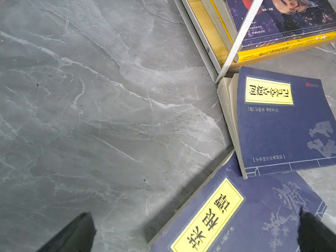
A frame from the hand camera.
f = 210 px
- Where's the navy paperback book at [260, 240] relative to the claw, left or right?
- Right.
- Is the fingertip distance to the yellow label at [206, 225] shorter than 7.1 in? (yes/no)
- Yes.
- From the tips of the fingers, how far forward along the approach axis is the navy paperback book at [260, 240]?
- 82 mm.
